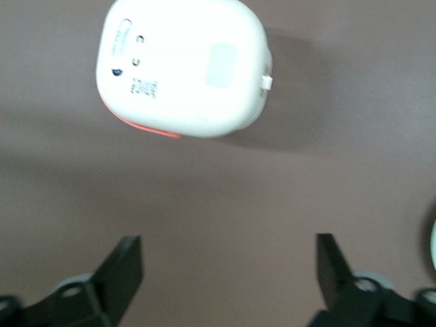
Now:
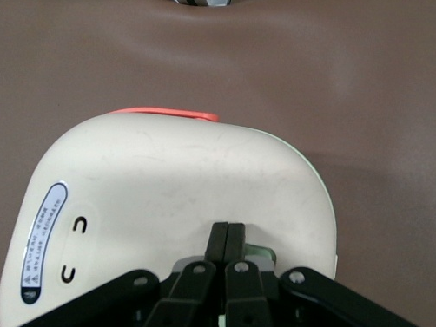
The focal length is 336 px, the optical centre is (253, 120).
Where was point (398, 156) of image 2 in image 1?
[318, 31]
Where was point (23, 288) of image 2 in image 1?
[112, 69]
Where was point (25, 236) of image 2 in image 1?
[109, 45]
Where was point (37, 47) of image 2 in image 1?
out of view
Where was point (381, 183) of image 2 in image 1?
[306, 48]
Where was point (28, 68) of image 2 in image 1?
out of view
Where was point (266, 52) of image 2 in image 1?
out of view
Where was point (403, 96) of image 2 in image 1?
out of view
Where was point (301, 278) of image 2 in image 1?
on the gripper
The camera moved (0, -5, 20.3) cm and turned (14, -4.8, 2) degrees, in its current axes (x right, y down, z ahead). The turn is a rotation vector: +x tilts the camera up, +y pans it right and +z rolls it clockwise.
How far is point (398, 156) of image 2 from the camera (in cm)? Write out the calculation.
Same point in image 1: (318, 31)
Lens distortion: small
Without the rotation = (318, 31) rotated by (-14, 4.8, -2) degrees = (343, 112)
Shift in x = 343 - 398 = -55 px
Pixels from centre = 343 - 253 = 90 px
Depth = (focal length * move right - pixels from centre * move ahead) / shift = (336 * 0 - 90 * 20.3) / (-55) = (0 - 1827) / (-55) = -1827 / (-55) = 33.2 cm
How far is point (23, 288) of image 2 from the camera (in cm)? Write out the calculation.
Same point in image 1: (112, 69)
Lens distortion: small
Without the rotation = (112, 69) rotated by (-14, 4.8, -2) degrees = (145, 156)
Shift in y = 156 - 288 = -132 px
Pixels from centre = 156 - 120 = 36 px
Depth = (focal length * move down - pixels from centre * move ahead) / shift = (336 * (-5) - 36 * 20.3) / (-132) = (-1680 - 730.8) / (-132) = -2410.8 / (-132) = 18.3 cm
